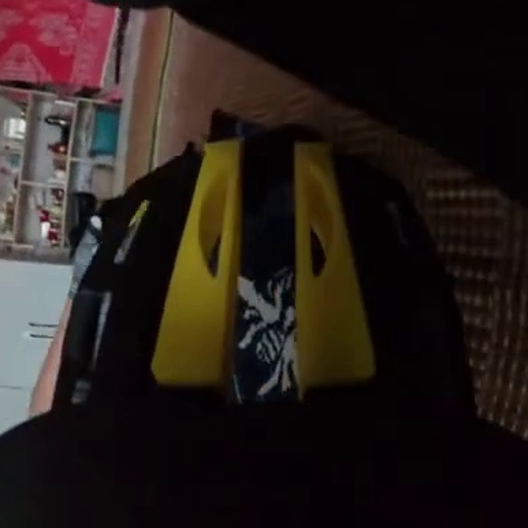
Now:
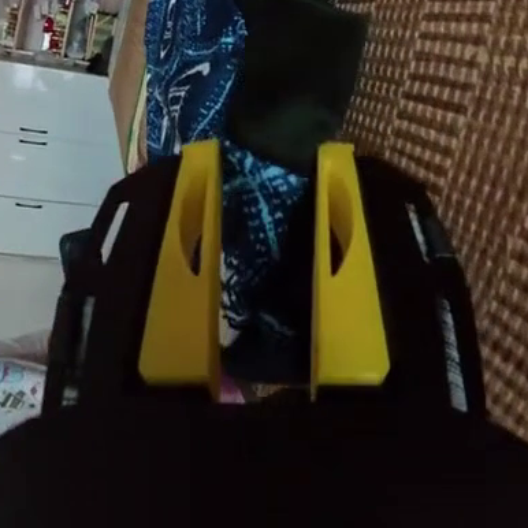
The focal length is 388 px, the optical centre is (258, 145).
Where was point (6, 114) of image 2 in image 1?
[12, 308]
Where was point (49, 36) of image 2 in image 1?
[47, 226]
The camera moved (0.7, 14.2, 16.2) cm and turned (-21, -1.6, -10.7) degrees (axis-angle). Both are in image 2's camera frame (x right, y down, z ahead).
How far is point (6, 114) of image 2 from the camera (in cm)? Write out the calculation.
In image 1: (12, 308)
Lens distortion: too large to triangulate
Depth ≈ 248.2 cm
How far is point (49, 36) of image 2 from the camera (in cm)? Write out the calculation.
In image 1: (47, 226)
Lens distortion: too large to triangulate
Depth ≈ 301.0 cm
